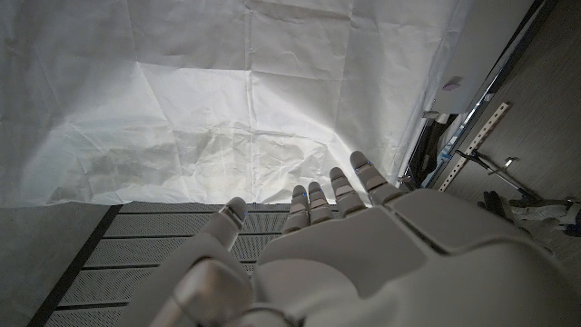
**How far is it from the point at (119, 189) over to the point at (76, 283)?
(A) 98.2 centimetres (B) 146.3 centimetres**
A

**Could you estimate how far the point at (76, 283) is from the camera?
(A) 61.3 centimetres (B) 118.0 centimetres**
B

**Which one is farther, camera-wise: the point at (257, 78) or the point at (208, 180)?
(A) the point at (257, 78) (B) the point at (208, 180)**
B

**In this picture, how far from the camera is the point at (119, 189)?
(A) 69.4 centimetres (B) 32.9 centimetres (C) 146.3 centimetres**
A

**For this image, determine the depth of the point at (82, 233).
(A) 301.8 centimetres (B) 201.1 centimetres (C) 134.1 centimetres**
C

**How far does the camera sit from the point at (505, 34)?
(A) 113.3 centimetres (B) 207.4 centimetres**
A

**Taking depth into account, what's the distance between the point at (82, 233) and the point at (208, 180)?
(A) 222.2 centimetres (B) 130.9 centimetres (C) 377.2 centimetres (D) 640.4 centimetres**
B

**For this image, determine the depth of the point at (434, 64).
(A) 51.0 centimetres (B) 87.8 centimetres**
A

